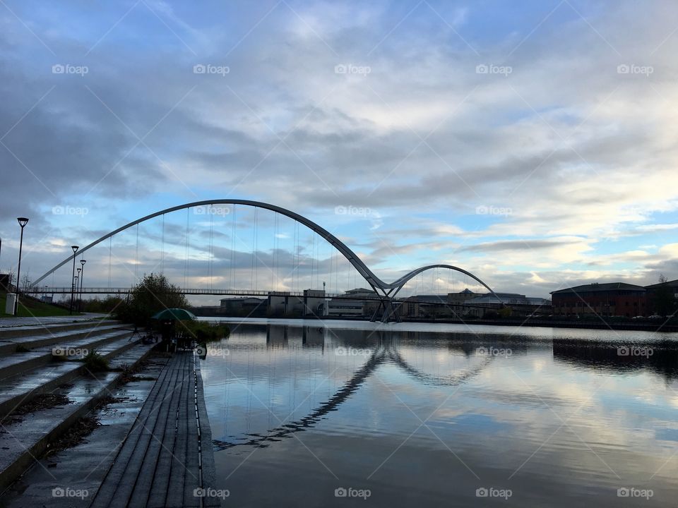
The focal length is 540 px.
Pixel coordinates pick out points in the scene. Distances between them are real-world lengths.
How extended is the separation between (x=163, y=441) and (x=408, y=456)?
486cm

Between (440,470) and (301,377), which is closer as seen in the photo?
(440,470)

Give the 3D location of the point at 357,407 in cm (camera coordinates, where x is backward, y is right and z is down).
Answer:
(-1636, 54, 465)

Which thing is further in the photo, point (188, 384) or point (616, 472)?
point (188, 384)

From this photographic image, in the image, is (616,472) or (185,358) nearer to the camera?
(616,472)

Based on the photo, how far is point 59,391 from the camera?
12141mm

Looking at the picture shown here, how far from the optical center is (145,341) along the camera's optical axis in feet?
104

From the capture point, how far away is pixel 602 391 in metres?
20.7

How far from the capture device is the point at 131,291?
75062mm

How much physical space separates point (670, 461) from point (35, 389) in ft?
43.1

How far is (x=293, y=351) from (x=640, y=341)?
130 feet

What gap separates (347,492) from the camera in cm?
899

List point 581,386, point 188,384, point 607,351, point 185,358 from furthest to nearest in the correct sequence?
point 607,351 > point 185,358 > point 581,386 > point 188,384

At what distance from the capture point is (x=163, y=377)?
1897 cm

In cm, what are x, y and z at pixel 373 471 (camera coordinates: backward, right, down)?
(-1009, 65, 406)

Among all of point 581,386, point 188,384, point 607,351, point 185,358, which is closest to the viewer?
point 188,384

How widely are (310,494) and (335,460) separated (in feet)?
6.47

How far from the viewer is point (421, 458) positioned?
36.1 ft

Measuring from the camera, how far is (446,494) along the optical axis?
29.6 feet

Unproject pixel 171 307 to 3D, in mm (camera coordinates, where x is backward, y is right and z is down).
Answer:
(-64250, -19847, 6336)

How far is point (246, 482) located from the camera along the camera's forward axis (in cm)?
913

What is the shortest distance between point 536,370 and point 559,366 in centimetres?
293

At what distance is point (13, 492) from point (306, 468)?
4938 millimetres
